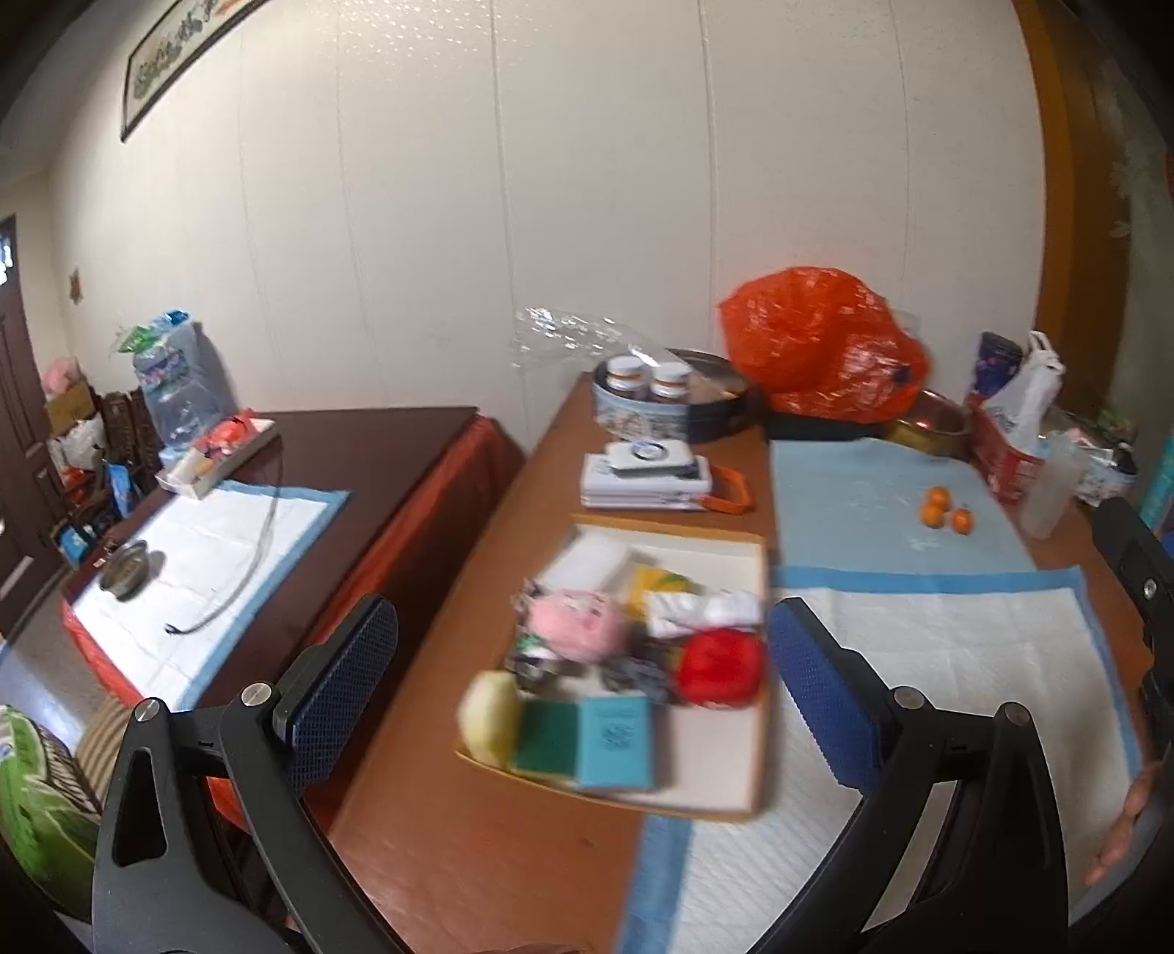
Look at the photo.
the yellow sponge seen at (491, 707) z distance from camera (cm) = 26.9
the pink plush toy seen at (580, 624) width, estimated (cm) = 7.7
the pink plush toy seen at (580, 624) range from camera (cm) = 32.2
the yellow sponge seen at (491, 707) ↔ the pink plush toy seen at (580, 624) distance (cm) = 9.1
